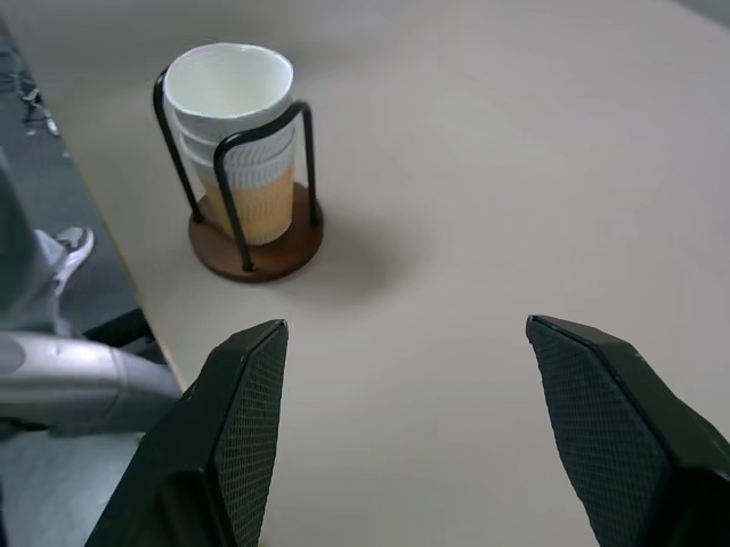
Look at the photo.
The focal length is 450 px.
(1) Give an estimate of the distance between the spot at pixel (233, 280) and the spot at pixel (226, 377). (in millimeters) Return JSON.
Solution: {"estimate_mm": 266}
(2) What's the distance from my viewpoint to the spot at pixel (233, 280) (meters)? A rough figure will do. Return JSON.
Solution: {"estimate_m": 0.33}
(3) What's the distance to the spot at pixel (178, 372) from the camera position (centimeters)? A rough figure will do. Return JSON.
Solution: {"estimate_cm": 29}
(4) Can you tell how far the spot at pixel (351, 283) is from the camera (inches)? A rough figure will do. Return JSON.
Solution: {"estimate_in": 13}
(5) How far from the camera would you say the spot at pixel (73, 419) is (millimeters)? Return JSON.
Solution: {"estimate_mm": 457}
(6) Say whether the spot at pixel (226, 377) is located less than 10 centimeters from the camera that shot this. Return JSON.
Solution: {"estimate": true}
